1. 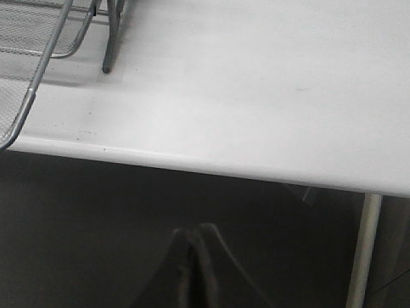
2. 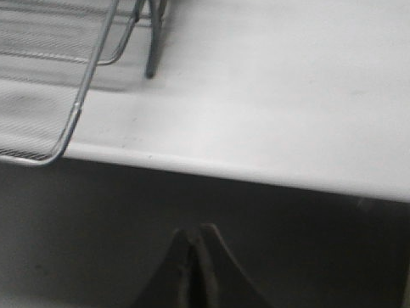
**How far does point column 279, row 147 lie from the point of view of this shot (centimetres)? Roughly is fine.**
44 centimetres

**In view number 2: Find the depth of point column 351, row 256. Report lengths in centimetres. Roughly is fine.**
106 centimetres

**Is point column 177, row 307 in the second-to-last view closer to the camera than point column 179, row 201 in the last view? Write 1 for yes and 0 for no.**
1

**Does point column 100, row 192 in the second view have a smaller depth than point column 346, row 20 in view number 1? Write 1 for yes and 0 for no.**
0

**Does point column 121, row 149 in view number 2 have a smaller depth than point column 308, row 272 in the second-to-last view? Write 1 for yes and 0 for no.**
1

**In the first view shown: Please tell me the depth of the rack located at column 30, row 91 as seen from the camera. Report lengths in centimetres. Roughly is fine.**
36 centimetres

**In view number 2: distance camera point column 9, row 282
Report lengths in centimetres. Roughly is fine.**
108 centimetres

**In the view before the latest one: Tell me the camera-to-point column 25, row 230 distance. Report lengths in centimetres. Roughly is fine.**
112 centimetres

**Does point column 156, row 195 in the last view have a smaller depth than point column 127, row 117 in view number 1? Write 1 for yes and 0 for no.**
0

